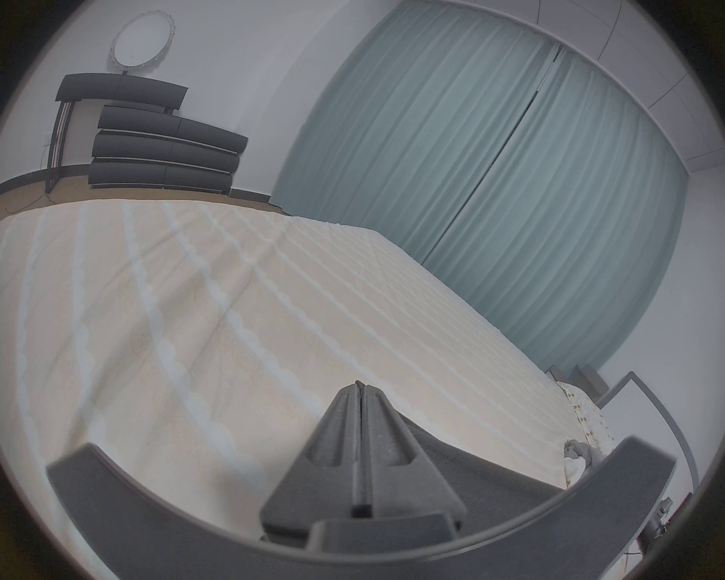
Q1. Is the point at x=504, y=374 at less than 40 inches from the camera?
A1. yes

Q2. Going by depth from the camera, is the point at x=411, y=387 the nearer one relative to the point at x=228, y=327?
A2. no

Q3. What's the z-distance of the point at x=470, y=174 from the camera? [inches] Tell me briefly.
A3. I'd estimate 42 inches.

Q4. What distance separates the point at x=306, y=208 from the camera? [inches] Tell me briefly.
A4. It's about 67 inches away.

